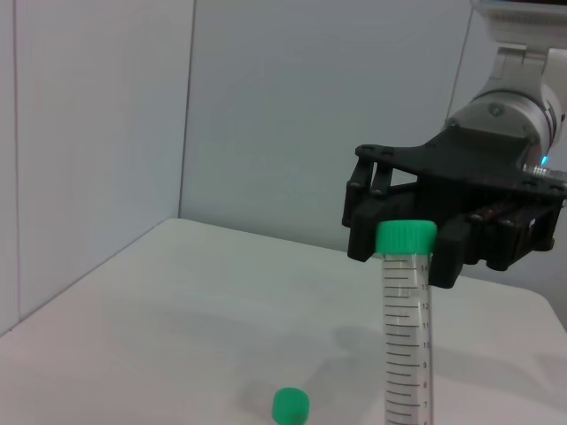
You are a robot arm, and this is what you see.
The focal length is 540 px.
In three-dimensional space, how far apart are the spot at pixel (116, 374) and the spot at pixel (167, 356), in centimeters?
5.3
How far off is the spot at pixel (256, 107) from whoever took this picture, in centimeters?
83.5
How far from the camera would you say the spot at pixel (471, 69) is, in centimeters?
76.3
